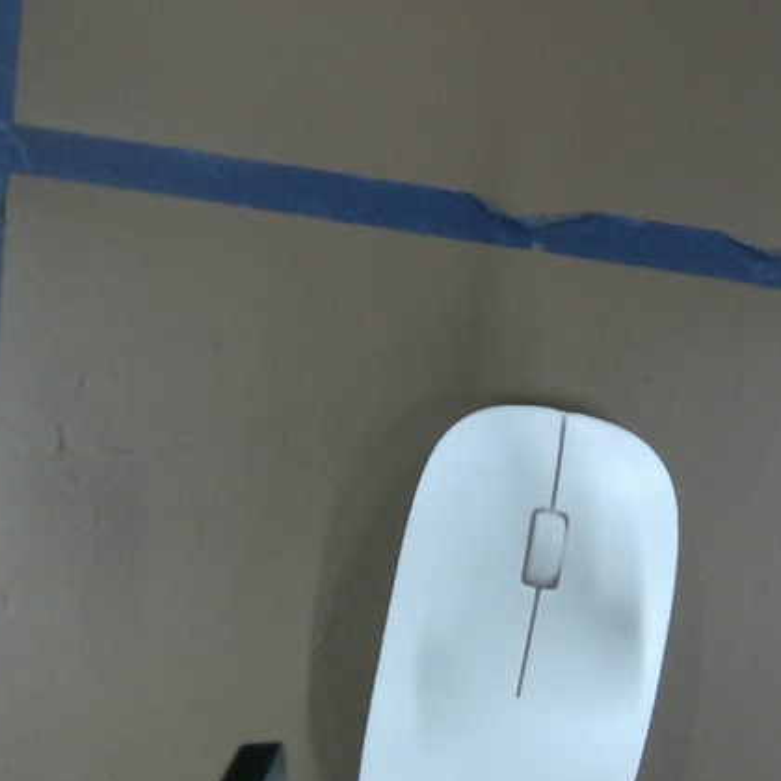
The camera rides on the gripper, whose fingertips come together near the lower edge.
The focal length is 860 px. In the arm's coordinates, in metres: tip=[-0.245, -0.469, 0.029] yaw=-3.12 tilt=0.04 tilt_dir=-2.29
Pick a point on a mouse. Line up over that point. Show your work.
Mouse: pixel (523, 642)
Going straight down, the gripper lands at: (536, 723)
Error right in the picture ≈ -0.003 m
Error up in the picture ≈ 0.017 m
Picture right, in the arm's axes = (cos(yaw), sin(yaw)) = (cos(-3.12), sin(-3.12)) = (-1.000, -0.022)
Picture up, in the arm's axes = (-sin(yaw), cos(yaw)) = (0.022, -1.000)
Move = error right × picture right + error up × picture up = -0.003 × (-1.000, -0.022) + 0.017 × (0.022, -1.000) = (0.003, -0.017) m
New position = tip + move = (-0.245, -0.469) + (0.003, -0.017) = (-0.242, -0.486) m
Length of the move = √(0.003² + (-0.017)²) = 0.017 m
Lined up before moving (within 0.02 m)? 0.017 < 0.02, so yes
